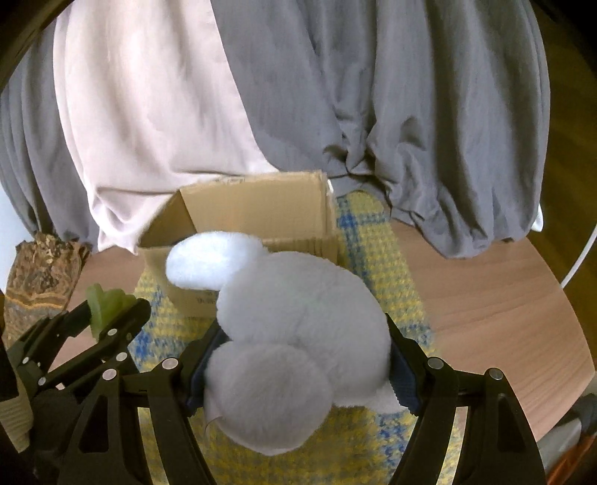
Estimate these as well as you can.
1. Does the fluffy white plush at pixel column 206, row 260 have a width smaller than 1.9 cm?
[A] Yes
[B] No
[B]
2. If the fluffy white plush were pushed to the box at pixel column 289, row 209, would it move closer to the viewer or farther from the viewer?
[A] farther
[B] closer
[A]
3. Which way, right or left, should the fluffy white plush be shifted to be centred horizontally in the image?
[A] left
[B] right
[B]
